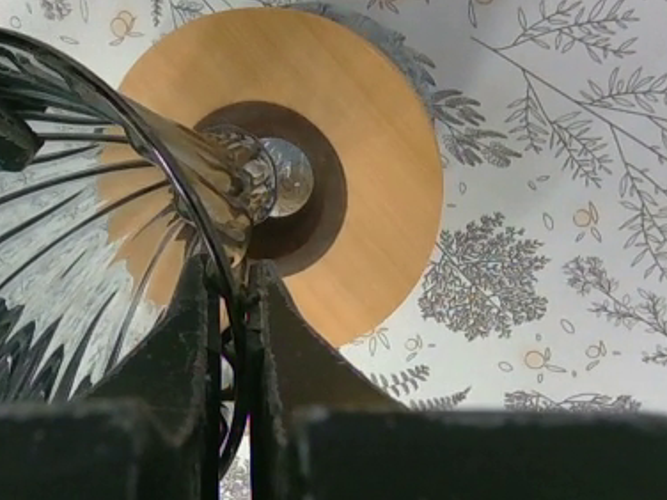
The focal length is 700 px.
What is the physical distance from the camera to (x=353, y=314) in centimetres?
23.8

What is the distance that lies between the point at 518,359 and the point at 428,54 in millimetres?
151

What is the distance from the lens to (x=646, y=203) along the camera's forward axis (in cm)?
31.5

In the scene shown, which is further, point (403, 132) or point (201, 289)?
point (403, 132)

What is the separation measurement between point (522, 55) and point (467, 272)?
0.102m

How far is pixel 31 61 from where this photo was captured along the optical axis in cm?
12.9

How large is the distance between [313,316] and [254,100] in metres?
0.076

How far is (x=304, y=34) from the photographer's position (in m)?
0.211

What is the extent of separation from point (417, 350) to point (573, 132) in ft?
0.417

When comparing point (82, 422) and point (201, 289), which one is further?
point (201, 289)

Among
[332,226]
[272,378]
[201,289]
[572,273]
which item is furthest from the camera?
[572,273]

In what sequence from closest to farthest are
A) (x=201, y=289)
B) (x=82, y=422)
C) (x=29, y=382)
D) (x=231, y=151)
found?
(x=82, y=422), (x=201, y=289), (x=29, y=382), (x=231, y=151)

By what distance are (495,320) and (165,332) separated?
0.866ft

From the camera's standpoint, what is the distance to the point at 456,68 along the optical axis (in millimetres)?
310

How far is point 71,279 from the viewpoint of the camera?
19.0 centimetres

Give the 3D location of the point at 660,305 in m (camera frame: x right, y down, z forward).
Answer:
(0.143, 0.024, 0.329)

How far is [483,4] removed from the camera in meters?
0.299

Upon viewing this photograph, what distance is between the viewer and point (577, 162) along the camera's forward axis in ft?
1.031

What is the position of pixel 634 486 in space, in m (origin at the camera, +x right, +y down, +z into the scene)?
(0.013, 0.011, 0.034)

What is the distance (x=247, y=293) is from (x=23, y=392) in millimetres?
91

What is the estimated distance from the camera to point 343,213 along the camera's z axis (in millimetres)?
227

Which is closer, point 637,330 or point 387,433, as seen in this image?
point 387,433

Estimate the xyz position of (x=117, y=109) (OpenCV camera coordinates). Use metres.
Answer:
(-0.042, -0.027, 0.130)
